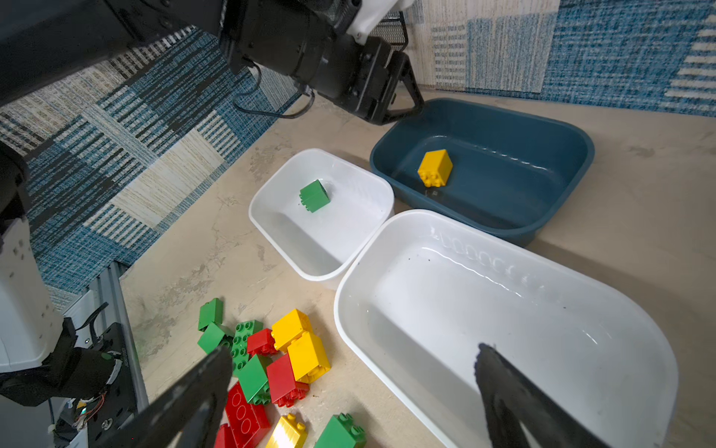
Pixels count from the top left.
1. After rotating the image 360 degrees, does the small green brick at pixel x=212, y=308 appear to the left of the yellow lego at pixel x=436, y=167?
yes
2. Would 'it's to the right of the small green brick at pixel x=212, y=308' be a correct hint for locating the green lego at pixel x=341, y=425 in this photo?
yes
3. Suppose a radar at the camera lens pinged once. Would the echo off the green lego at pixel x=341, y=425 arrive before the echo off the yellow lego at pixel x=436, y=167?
yes
